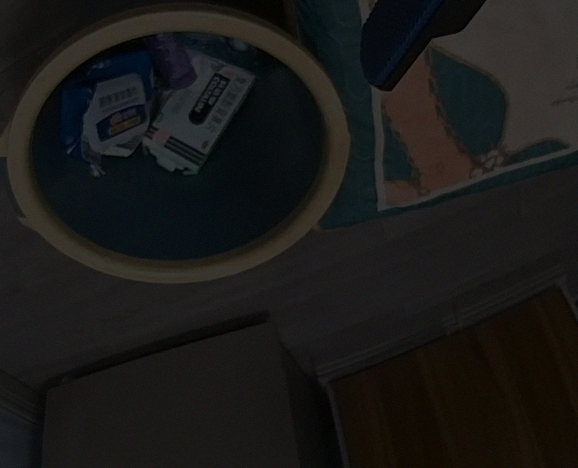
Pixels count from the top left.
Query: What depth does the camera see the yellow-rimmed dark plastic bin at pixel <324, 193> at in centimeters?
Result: 40.8 cm
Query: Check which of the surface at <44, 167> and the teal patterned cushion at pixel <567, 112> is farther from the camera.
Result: the teal patterned cushion at pixel <567, 112>
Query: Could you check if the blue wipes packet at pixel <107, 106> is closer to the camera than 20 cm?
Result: no
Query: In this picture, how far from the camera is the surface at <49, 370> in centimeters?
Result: 101.4 cm
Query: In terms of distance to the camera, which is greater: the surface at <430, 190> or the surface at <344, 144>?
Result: the surface at <430, 190>
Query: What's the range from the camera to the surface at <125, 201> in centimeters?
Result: 46.1 cm
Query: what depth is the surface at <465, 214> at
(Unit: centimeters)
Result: 90.6 cm
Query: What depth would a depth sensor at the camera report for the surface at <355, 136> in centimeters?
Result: 40.6 cm
